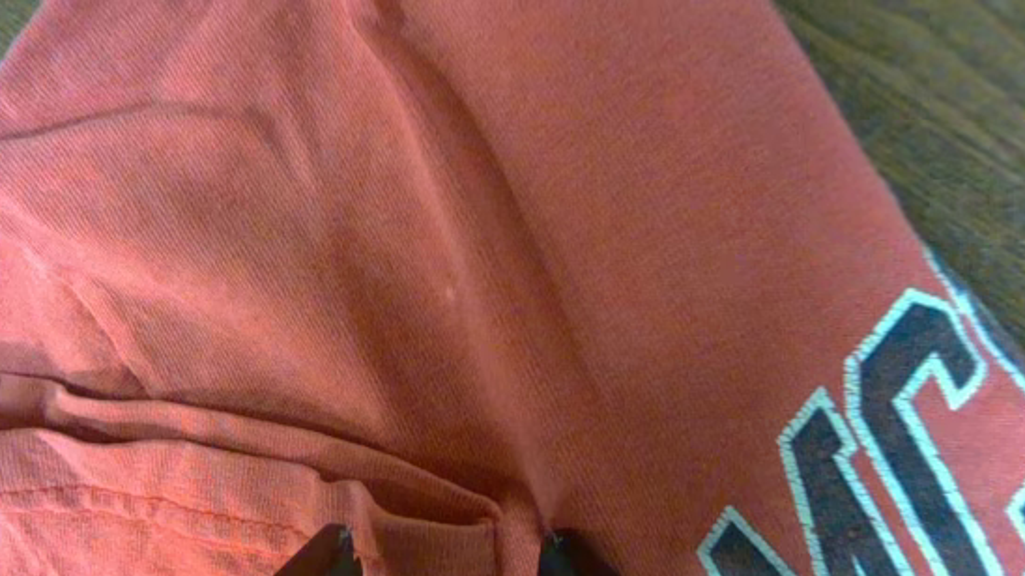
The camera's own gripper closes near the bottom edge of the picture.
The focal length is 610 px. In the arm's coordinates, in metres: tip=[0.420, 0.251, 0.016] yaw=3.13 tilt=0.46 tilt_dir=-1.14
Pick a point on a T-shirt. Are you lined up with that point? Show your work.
T-shirt: at (412, 281)
Spot straight below the gripper: (457, 533)
Offset right in the image ≈ -0.010 m
Offset up in the image ≈ 0.044 m
Image right, in the arm's axes = (cos(yaw), sin(yaw)) = (cos(3.13), sin(3.13)) = (-1.000, 0.012)
Image up, in the arm's axes = (-sin(yaw), cos(yaw)) = (-0.012, -1.000)
Move = offset right * image right + offset up * image up = -0.010 * (-1.000, 0.012) + 0.044 * (-0.012, -1.000) = (0.009, -0.044) m
Target = tip + move = (0.420, 0.251) + (0.009, -0.044) = (0.429, 0.207) m
Length of the move = sqrt(0.009^2 + (-0.044)^2) = 0.045 m
Lined up (within 0.02 m)? 0.045 >= 0.02, so no
